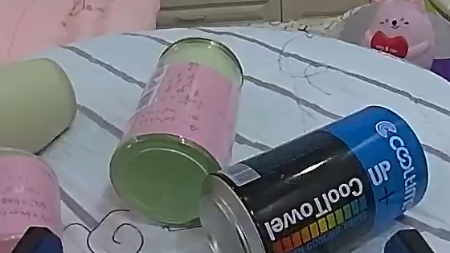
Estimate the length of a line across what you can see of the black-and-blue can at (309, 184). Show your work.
Physical size ≈ 5.9 cm
Endpoints: (288, 142), (341, 248)
Size in pixels = √((341 - 288)² + (248 - 142)²) = 119 px
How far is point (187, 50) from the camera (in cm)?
34.9
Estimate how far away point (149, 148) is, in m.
0.262
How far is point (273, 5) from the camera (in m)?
2.096
